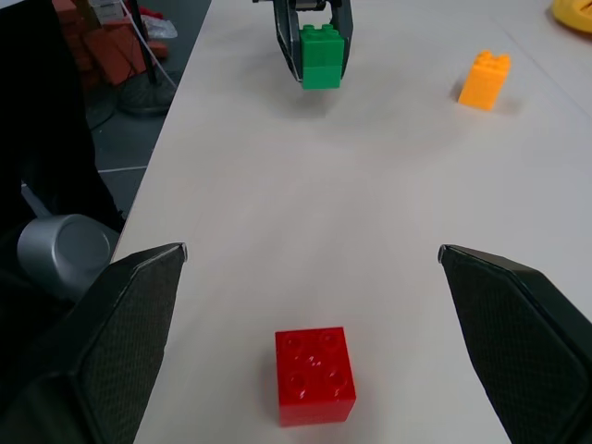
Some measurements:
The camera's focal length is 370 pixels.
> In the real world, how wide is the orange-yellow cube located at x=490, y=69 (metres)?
~0.030 m
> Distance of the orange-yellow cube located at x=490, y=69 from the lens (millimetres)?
~326 mm
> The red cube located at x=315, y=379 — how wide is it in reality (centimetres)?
~3.0 cm
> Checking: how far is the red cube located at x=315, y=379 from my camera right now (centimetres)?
~14.7 cm
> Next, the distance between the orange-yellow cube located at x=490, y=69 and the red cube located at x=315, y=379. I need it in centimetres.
~31.7 cm
